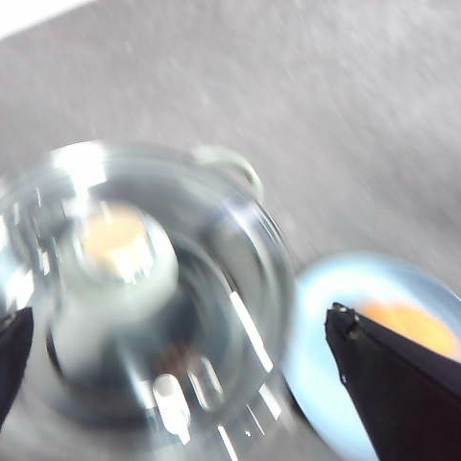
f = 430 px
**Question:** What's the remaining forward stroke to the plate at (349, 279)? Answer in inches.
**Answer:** 11.3in.

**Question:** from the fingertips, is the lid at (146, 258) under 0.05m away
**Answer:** No

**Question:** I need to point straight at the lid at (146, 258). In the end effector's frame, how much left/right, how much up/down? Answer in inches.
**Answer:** Shift 0.8in to the left and 1.2in down.

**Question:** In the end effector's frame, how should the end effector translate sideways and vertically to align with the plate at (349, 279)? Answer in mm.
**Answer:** Go 171mm to the right and 131mm down.

